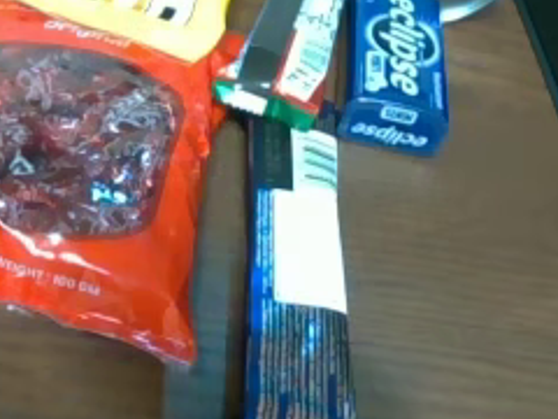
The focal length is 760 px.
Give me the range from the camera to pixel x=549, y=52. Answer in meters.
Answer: 0.351 m
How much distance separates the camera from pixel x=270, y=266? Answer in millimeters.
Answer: 227 mm
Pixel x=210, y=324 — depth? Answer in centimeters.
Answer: 23.2 cm
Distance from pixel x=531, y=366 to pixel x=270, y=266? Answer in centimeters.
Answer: 9.5 cm
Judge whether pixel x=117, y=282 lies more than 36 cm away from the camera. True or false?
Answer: False
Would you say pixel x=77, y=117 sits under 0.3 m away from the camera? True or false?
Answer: True
